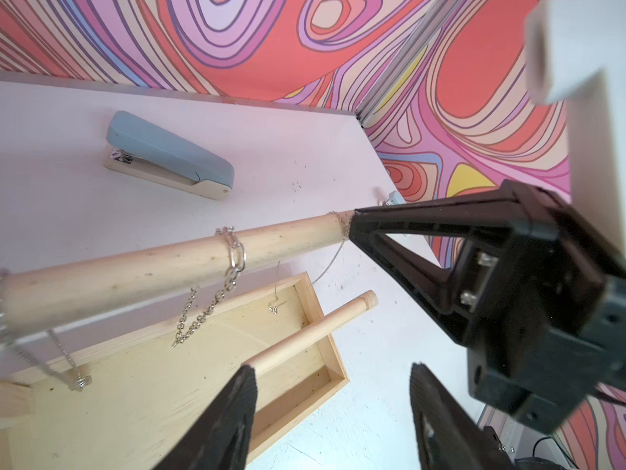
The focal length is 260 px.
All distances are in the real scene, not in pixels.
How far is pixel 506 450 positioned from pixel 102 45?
0.912 metres

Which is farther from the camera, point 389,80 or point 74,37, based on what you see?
point 389,80

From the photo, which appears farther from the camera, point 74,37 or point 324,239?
point 74,37

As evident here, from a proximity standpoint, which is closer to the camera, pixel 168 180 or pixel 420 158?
pixel 168 180

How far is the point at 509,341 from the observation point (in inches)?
4.29

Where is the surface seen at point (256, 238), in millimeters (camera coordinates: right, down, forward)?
(-26, 2, 126)

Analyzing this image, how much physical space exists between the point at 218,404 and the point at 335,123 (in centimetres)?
67.9

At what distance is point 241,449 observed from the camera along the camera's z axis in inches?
3.32

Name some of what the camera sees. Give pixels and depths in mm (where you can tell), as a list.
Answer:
- chunky link chain (234,253)
- fine necklace (333,259)
- long dowel bar (117,276): 94 mm
- blue-grey stapler (170,157): 342 mm

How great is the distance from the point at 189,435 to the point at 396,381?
440 mm

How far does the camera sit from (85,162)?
34.3 centimetres

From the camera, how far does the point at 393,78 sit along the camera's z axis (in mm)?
696

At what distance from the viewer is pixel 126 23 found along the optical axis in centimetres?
37.3

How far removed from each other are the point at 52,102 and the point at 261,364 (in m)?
0.410

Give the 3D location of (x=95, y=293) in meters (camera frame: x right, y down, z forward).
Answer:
(-0.069, 0.017, 0.090)

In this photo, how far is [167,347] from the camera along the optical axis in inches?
11.85

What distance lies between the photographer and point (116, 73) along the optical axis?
41.8 centimetres

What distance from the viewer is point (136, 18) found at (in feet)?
1.226
